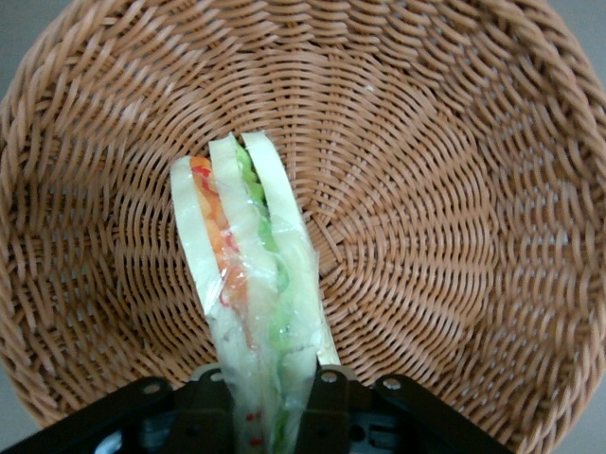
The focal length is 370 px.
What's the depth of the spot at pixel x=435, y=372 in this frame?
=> ~21.3 centimetres
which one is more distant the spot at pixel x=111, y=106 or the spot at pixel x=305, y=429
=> the spot at pixel x=111, y=106
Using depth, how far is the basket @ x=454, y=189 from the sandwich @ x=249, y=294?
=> ~12.9 centimetres
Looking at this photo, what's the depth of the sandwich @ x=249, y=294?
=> ~13.2 centimetres
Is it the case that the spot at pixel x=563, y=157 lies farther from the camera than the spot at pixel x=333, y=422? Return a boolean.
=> true
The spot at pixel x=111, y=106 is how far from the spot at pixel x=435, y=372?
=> ~22.5 centimetres
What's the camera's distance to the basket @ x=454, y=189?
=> ~19.8 centimetres
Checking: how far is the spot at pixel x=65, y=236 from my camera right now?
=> ~18.5 centimetres
